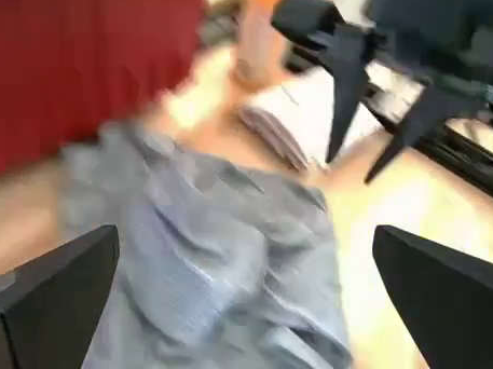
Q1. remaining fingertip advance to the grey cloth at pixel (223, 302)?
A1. about 0.147 m

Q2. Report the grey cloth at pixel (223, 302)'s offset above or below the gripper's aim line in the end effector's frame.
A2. down by 0.146 m

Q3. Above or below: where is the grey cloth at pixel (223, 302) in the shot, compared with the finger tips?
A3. below

